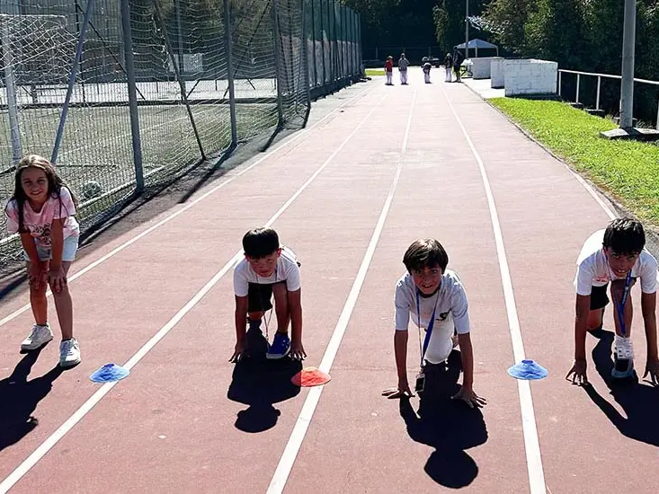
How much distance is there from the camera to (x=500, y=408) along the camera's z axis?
491 centimetres

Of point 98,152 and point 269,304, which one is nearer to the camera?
point 269,304

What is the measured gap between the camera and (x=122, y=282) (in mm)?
7818

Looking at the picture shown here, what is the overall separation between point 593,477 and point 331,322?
282 cm

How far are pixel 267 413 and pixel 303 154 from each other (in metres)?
11.8

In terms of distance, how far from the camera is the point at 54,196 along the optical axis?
5833 millimetres

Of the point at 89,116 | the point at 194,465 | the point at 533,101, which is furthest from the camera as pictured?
the point at 533,101

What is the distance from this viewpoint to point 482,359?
18.6ft

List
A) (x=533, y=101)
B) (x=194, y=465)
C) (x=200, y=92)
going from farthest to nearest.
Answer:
(x=533, y=101) → (x=200, y=92) → (x=194, y=465)

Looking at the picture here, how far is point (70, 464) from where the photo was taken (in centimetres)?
443

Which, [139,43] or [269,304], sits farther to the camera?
[139,43]

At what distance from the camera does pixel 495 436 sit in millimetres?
4576

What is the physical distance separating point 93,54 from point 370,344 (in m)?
7.73

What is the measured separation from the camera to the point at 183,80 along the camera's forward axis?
15.1 m

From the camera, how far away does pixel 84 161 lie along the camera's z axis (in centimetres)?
1453

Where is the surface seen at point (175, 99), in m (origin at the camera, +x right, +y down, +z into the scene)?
(-2.86, -2.75, 15.44)

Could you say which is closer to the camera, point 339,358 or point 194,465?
point 194,465

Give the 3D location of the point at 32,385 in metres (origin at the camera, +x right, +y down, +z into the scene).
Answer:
(-1.96, 0.92, 5.49)

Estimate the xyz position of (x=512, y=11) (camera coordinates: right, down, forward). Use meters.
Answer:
(10.18, -13.17, 45.87)

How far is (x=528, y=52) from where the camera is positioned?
41.0 metres

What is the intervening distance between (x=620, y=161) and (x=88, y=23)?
338 inches

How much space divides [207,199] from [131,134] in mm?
1774

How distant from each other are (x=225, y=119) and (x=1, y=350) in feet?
45.0
